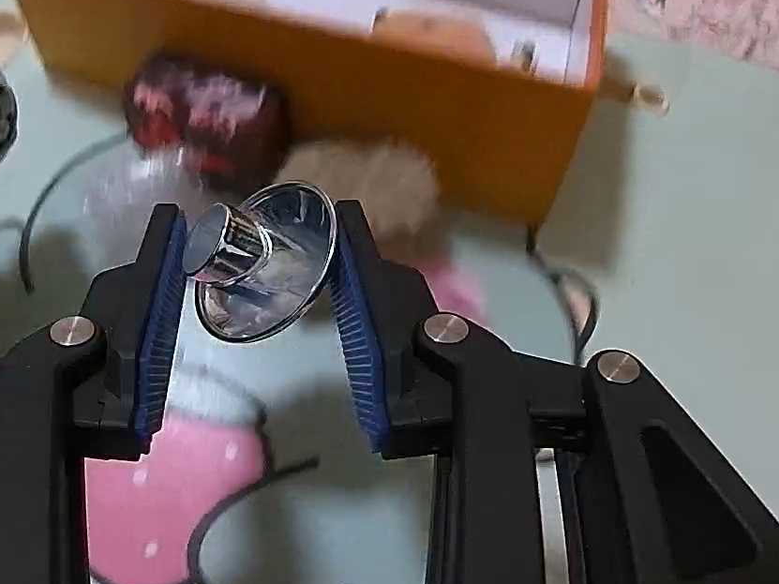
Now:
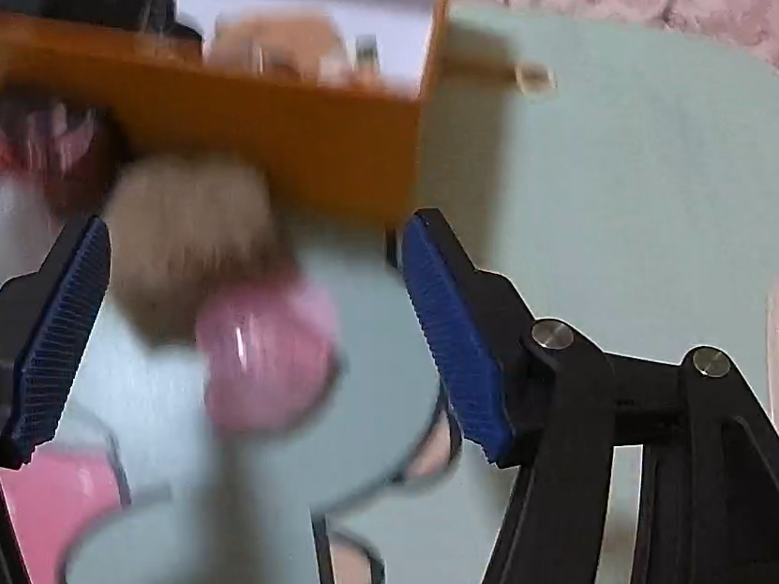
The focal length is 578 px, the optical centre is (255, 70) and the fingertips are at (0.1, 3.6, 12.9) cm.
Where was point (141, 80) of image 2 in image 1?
[319, 55]
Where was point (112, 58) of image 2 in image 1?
[304, 30]
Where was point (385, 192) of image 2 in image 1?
[540, 187]
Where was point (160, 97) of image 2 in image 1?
[334, 76]
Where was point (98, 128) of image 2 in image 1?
[269, 100]
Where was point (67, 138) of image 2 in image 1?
[236, 106]
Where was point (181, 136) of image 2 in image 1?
[352, 116]
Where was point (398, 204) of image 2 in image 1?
[547, 201]
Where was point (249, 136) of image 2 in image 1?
[418, 123]
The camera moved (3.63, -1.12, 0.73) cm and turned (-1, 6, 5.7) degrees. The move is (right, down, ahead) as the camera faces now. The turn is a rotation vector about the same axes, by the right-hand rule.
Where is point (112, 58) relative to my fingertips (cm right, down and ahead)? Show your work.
Match in image 1: (304, 30)
Lens distortion: small
With the camera's turn undone = (304, 30) rotated by (1, -6, -5.7) degrees = (239, 18)
Shift in x = 239 - 112 = 127 px
Pixels from centre = 239 - 255 = -16 px
Depth = (focal length × move right - pixels from centre × move ahead) / shift = (578 × 3.63 - (-16) × 0.73) / 127 = (2098.14 - (-11.68)) / 127 = 2109.82 / 127 = 16.6 cm
Right of the camera = (x - centre x) × depth / focal length = (112 - 255) × 16.6 / 578 = -4.1 cm
Down from the camera = (y - centre y) × depth / focal length = (58 - 70) × 16.6 / 578 = -0.3 cm
Offset = (right, down, depth) - fingertips = (-4.1, -0.3, 16.6) - (0.1, 3.6, 12.9) = (-4.2, -3.9, 3.7) cm
Would closing now pinch that exact spot? no
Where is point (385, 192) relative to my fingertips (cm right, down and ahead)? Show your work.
Match in image 1: (540, 187)
Lens distortion: too large to triangulate
Depth by eye ≈ 16.7 cm
Right of the camera ≈ 3.9 cm
Down from the camera ≈ 3.6 cm
Offset = (right, down, depth) - fingertips = (3.9, 3.6, 16.7) - (0.1, 3.6, 12.9) = (3.8, 0.0, 3.8) cm
Would closing now pinch that exact spot? no
